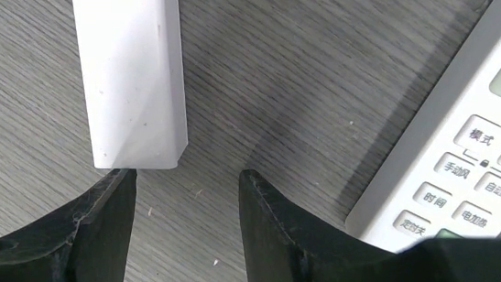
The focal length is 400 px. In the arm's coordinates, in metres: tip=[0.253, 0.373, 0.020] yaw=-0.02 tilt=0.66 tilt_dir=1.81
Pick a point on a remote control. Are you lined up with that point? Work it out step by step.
Remote control: pixel (499, 121)
Where the gripper would land if lowered vertically: (189, 170)
Offset right in the picture ≈ 0.094 m
Offset up in the picture ≈ 0.029 m
Picture right, in the arm's axes = (cos(yaw), sin(yaw)) = (cos(-0.02), sin(-0.02)) = (1.000, -0.020)
Picture up, in the arm's axes = (-sin(yaw), cos(yaw)) = (0.020, 1.000)
Move = offset right · picture right + offset up · picture up = 0.094 · (1.000, -0.020) + 0.029 · (0.020, 1.000) = (0.095, 0.027) m
New position = tip + move = (0.253, 0.373) + (0.095, 0.027) = (0.348, 0.400) m
Distance to move = √(0.095² + 0.027²) = 0.099 m
Lined up (within 0.02 m)? 0.099 ≥ 0.02, so no
